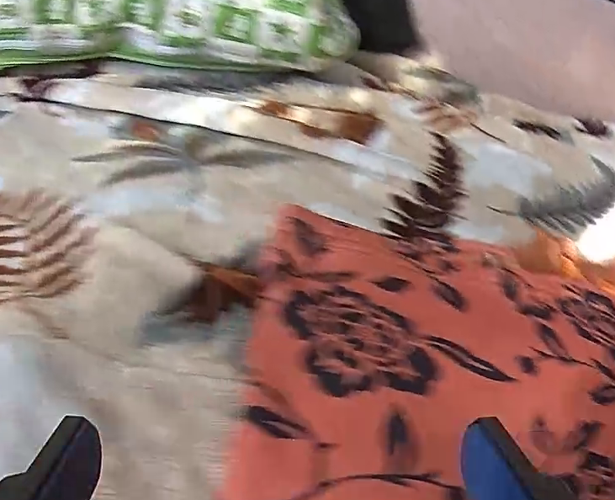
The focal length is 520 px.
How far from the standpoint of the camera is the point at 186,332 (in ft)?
0.865

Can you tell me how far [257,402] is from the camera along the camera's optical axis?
0.678 feet

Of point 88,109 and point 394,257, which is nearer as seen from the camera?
point 394,257

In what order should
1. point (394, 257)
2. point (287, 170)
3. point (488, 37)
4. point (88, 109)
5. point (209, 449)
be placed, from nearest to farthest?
1. point (209, 449)
2. point (394, 257)
3. point (287, 170)
4. point (88, 109)
5. point (488, 37)

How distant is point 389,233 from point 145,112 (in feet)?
0.826

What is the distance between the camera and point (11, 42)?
16.85 inches

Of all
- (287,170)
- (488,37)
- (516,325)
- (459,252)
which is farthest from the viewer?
(488,37)

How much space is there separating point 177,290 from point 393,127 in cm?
30.5

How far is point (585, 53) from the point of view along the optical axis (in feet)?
1.970

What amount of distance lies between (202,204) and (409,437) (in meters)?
0.225

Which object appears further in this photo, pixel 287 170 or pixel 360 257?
pixel 287 170

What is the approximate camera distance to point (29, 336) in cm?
22.4

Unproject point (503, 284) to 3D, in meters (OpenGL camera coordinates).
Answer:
(0.125, -0.021, -0.311)

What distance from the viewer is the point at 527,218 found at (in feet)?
1.415

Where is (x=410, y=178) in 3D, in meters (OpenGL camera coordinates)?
(0.089, 0.063, -0.441)

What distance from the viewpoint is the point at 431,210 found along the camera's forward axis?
1.331ft

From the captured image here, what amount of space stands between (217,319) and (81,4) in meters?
0.369

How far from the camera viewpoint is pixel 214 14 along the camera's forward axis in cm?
47.0

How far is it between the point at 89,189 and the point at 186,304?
0.470 ft

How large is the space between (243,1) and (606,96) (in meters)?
0.497

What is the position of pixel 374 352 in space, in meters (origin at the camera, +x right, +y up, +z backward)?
(0.032, -0.048, -0.240)

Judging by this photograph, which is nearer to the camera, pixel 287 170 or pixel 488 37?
pixel 287 170

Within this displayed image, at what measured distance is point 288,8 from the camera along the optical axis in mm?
479
